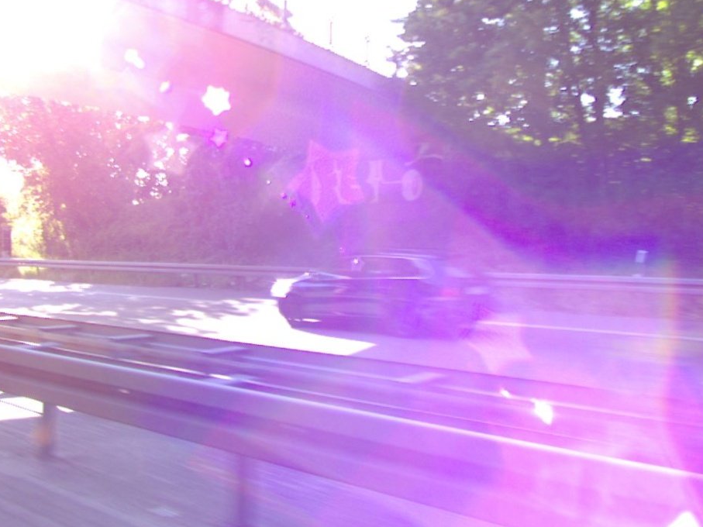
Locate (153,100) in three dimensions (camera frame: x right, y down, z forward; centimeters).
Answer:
(-482, -385, 1844)

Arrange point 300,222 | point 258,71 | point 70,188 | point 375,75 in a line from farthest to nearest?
point 70,188 > point 300,222 > point 375,75 > point 258,71

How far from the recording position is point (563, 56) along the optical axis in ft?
61.1

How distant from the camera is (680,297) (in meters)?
15.7

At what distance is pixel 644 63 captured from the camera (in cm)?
1885

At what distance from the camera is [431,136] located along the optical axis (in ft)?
83.6

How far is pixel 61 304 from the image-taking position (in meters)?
20.2

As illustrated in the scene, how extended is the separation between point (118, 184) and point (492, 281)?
27.3 meters

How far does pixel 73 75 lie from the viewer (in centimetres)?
1559

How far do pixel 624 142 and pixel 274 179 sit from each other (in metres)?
18.6

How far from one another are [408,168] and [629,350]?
1879cm

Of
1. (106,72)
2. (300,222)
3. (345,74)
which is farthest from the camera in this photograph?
(300,222)

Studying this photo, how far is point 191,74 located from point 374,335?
765 cm

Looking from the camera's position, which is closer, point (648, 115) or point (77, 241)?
point (648, 115)

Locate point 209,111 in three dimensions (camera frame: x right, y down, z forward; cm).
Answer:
(-377, -389, 2014)

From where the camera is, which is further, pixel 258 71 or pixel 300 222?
pixel 300 222

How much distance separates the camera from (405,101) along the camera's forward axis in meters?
21.9

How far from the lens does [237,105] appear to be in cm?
1935

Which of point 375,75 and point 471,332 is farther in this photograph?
point 375,75

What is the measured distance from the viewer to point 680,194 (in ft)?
69.3

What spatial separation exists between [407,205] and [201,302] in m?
11.0

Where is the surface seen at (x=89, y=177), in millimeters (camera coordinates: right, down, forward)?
(-12141, -3888, 35051)

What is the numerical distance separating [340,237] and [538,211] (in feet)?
28.5
